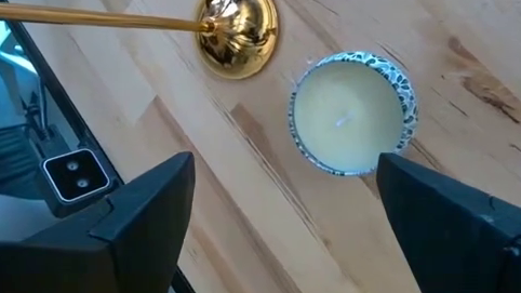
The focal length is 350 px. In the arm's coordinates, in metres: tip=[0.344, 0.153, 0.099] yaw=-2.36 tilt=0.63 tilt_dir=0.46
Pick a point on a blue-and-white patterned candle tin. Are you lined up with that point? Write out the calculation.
Blue-and-white patterned candle tin: at (352, 104)
Where the gripper would land if it went straight down: (370, 121)
Gap right in the picture ≈ -0.009 m
Gap up in the picture ≈ 0.007 m
Picture right, in the arm's axes = (cos(yaw), sin(yaw)) = (cos(-2.36), sin(-2.36)) = (-0.710, -0.704)
Picture up, in the arm's axes = (-sin(yaw), cos(yaw)) = (0.704, -0.710)
Move = gap right * picture right + gap up * picture up = -0.009 * (-0.710, -0.704) + 0.007 * (0.704, -0.710) = (0.011, 0.001) m
Goal = tip + move = (0.344, 0.153) + (0.011, 0.001) = (0.355, 0.154) m
Distance to move = sqrt(0.011^2 + 0.001^2) = 0.011 m
Lined up (within 0.02 m)? 0.011 < 0.02, so yes
